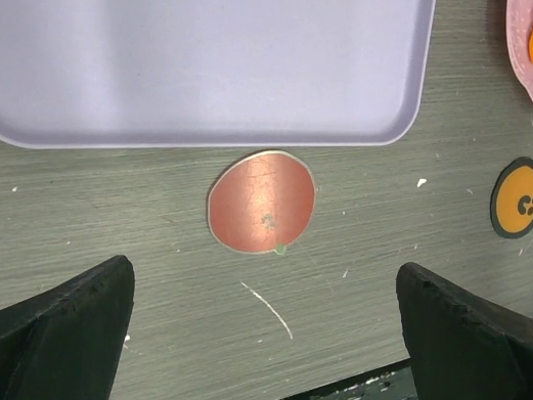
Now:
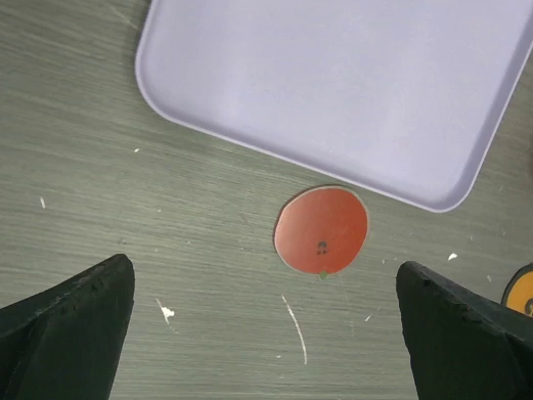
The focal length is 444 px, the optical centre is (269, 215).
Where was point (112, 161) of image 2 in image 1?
out of view
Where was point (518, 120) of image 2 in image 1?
[457, 8]
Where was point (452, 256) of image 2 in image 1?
[421, 181]
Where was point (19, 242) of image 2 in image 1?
out of view
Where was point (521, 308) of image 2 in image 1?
[513, 210]
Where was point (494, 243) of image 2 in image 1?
[466, 153]
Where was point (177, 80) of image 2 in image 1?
[26, 97]
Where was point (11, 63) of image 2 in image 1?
out of view
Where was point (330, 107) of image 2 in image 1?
[224, 68]
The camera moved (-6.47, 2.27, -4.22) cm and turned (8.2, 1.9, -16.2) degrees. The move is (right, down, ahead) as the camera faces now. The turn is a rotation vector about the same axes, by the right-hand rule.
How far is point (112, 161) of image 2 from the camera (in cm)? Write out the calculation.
Same point in image 1: out of view, so can't triangulate
Depth ≈ 29.6 cm
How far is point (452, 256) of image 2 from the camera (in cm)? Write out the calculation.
Same point in image 1: (421, 181)
Lens distortion: small
With the camera's turn undone = (421, 181) rotated by (-8.2, -1.9, 16.2) degrees = (400, 285)
Shift in x = 400 - 452 = -52 px
Pixels from centre = 400 - 269 = 131 px
Depth = (focal length * move right - pixels from centre * move ahead) / shift = (444 * (-6.47) - 131 * (-4.22)) / (-52) = (-2872.68 - (-552.82)) / (-52) = -2319.86 / (-52) = 44.6 cm
